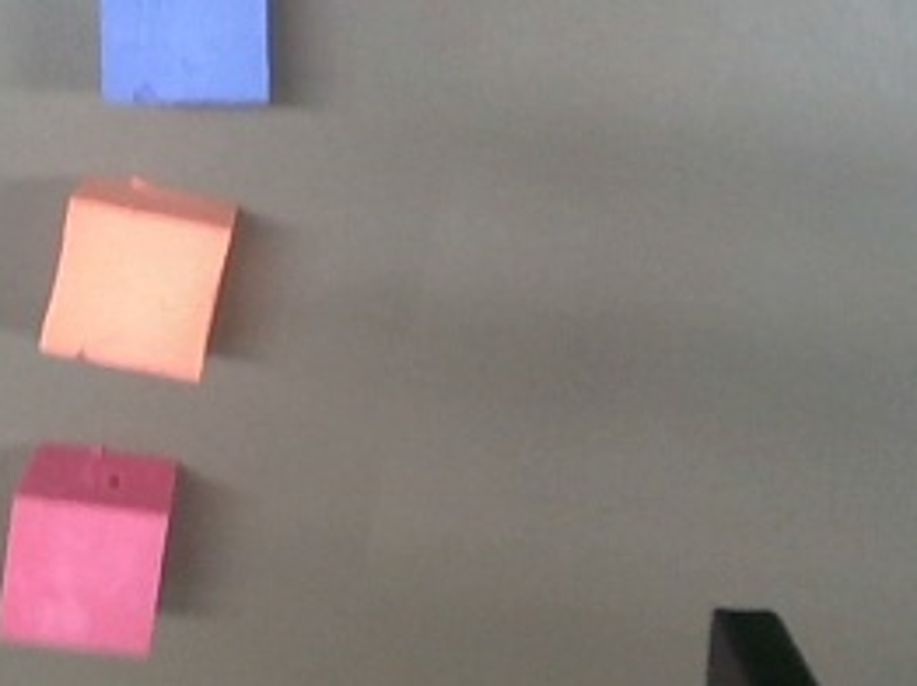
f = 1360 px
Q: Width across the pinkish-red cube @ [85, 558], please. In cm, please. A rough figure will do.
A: approx. 6cm
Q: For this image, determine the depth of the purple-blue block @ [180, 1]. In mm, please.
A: approx. 500mm
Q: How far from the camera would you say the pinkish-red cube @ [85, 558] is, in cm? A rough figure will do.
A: approx. 53cm
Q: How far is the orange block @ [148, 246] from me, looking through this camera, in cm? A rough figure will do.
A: approx. 51cm
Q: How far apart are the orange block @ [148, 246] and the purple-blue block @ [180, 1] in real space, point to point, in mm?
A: approx. 92mm
